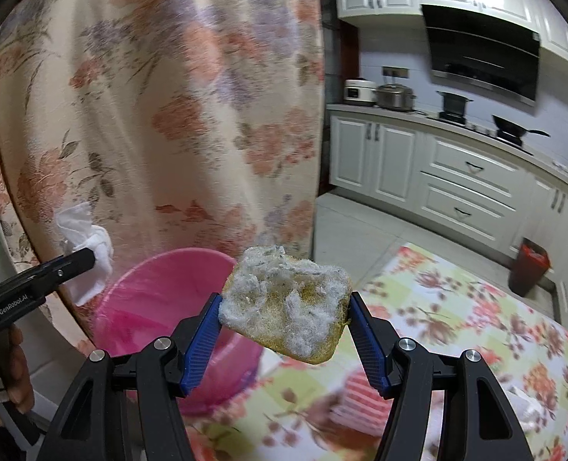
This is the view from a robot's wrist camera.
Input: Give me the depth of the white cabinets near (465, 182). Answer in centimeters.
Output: 117.3
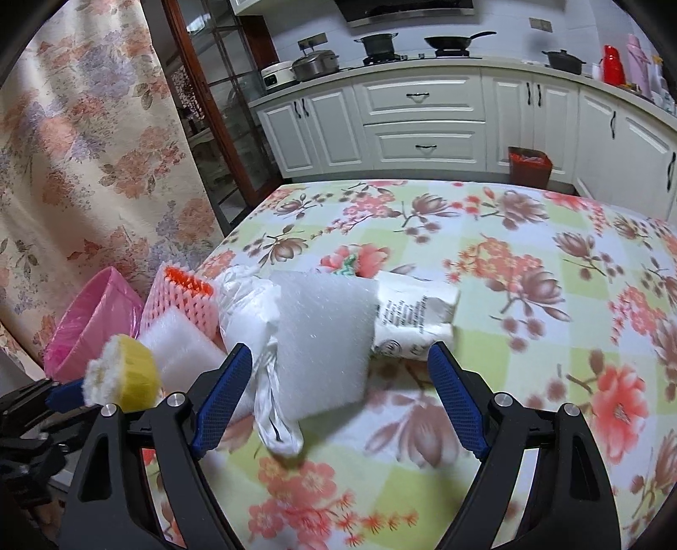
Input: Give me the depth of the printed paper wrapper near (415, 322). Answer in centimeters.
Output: 15.4
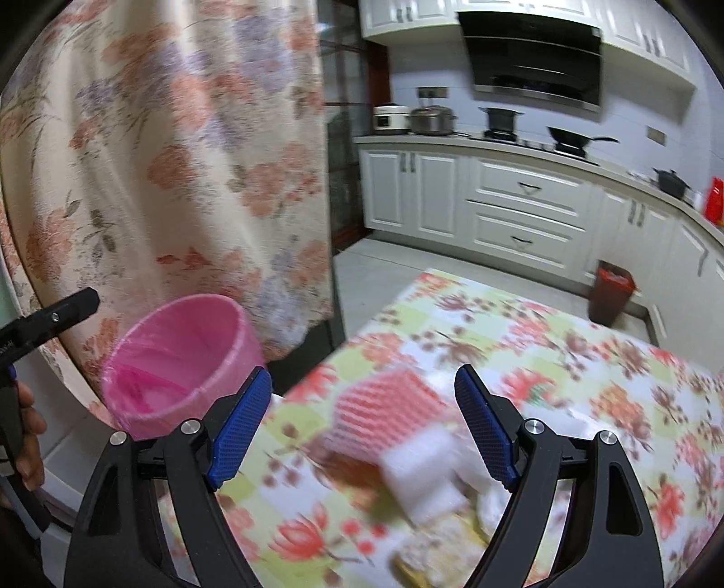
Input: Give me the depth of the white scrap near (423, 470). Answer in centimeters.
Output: 17.3
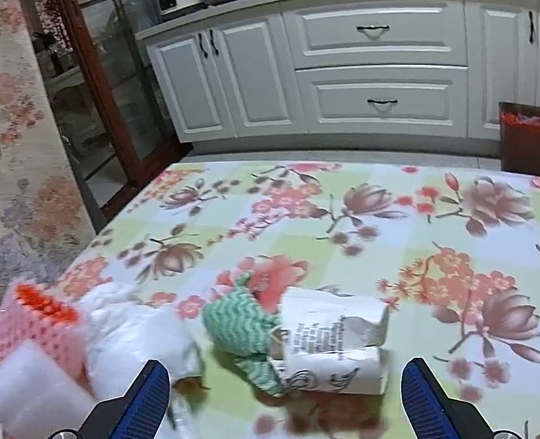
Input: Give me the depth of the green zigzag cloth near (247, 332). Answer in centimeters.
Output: 21.8
